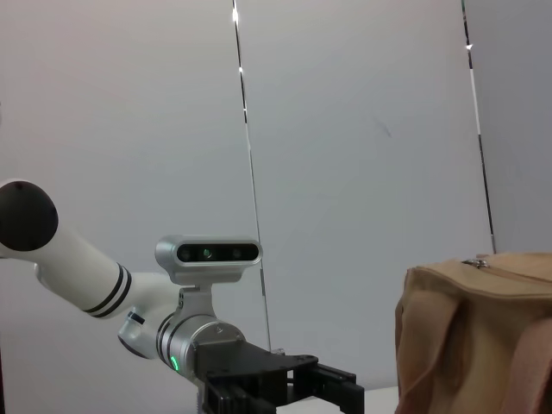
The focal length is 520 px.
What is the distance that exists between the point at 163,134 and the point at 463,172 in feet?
1.723

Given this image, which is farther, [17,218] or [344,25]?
[344,25]

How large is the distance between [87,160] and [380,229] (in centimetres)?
49.5

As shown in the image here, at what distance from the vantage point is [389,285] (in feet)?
2.944

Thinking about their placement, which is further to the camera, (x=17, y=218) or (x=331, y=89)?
(x=331, y=89)

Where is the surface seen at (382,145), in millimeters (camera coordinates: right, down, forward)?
(175, -110, 912)

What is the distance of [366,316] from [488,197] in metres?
0.308

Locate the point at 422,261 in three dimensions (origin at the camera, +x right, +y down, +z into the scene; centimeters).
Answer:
(24.4, 9.3, 91.0)

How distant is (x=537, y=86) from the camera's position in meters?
0.827

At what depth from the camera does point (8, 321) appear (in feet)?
2.571

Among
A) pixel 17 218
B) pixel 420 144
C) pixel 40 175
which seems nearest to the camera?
pixel 17 218

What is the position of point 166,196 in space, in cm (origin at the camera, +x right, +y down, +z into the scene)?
(-18.6, -1.9, 84.6)

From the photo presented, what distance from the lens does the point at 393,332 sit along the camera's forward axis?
2.933 feet

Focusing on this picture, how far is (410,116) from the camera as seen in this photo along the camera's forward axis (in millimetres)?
924

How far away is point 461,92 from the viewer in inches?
37.15

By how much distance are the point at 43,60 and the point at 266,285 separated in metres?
0.504

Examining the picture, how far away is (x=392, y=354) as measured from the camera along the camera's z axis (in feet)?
2.928

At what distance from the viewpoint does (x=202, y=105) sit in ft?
2.844

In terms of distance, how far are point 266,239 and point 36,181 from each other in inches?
14.51

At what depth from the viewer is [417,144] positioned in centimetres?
92.2

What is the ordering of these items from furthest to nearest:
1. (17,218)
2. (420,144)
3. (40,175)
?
(420,144) → (40,175) → (17,218)

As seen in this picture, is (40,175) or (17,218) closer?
(17,218)

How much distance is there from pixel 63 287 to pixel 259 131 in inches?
18.57
